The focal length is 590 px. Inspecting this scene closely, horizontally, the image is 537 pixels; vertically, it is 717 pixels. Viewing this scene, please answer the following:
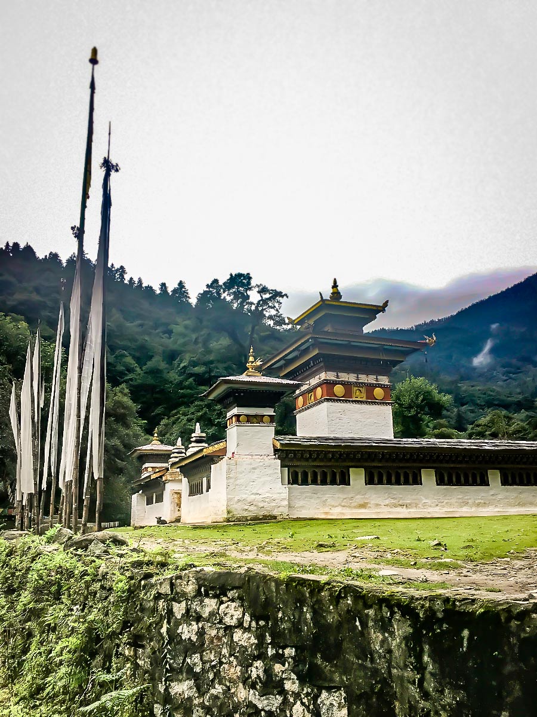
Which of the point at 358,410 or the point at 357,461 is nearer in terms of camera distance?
the point at 357,461

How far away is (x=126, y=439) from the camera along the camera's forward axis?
118 ft

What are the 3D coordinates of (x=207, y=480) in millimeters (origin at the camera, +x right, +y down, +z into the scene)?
(-1765, 3539, 17328)

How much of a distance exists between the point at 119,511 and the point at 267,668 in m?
32.6

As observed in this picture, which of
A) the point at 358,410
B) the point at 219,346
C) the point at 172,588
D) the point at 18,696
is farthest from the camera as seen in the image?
the point at 219,346

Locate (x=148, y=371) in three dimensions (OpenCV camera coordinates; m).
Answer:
(-10.86, 1.21, 53.69)

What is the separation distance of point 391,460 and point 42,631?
11.1 metres

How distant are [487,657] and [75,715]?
182 inches

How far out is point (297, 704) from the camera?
13.2 feet

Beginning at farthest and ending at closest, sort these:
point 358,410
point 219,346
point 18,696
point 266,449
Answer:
point 219,346, point 358,410, point 266,449, point 18,696

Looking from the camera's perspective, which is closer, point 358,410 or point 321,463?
point 321,463

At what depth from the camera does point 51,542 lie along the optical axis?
10.5 metres

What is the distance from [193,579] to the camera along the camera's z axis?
5238mm

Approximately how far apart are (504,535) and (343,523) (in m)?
4.24

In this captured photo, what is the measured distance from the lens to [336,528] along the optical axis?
12.5 metres

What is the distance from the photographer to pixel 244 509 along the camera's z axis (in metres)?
15.0

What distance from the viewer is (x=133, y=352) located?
57.5m

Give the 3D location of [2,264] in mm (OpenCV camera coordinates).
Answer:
(-29041, -10179, 64812)

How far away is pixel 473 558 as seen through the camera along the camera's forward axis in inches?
291

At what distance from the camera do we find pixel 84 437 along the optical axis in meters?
29.7

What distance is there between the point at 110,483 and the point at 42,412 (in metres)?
5.50

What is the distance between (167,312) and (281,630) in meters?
65.6

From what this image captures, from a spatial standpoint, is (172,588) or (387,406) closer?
(172,588)
